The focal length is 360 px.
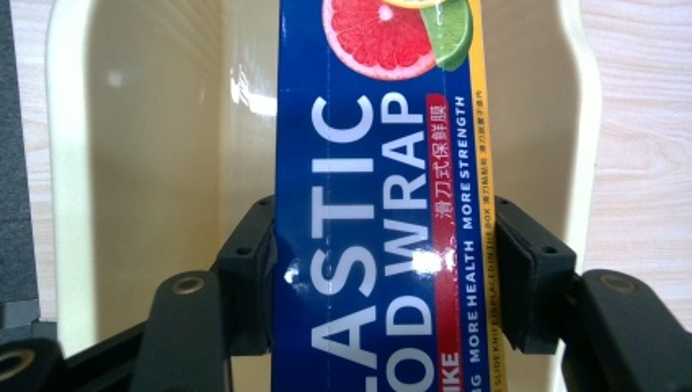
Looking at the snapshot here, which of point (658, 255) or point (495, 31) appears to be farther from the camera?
point (658, 255)

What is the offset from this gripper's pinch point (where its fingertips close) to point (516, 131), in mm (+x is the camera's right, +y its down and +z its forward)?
(64, -35, 38)

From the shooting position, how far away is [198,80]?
194 mm

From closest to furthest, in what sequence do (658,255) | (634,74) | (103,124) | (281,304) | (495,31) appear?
(281,304), (103,124), (495,31), (634,74), (658,255)

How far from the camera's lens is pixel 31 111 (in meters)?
0.226

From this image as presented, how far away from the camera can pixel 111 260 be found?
111 millimetres

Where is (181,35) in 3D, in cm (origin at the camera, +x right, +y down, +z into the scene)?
(-7.8, -7.6, 16.7)

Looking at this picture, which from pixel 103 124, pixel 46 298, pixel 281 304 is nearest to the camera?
pixel 281 304

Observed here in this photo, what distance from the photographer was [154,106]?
0.140m

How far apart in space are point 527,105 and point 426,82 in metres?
0.078

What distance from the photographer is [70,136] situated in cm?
9.7

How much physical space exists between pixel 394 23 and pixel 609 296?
7.7 centimetres

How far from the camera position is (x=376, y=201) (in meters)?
0.085

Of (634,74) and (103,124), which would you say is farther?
(634,74)

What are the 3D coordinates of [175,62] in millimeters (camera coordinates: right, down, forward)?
(-78, -61, 160)

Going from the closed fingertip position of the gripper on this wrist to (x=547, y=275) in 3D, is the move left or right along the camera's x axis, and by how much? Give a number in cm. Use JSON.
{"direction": "right", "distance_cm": 3.2}

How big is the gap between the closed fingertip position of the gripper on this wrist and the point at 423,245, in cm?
3.1

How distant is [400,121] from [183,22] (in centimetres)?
13.9

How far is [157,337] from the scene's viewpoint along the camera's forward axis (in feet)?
0.177

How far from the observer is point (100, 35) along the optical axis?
10.3cm

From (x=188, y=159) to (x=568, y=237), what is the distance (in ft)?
0.574

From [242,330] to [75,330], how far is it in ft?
0.207

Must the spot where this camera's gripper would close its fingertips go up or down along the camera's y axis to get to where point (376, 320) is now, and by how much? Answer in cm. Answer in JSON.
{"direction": "down", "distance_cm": 2.1}

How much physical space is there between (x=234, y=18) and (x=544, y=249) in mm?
239

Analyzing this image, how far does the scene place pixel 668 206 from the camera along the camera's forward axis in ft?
1.053

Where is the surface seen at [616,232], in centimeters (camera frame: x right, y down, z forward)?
(24.2, 3.3, 31.5)

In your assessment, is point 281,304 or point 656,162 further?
point 656,162
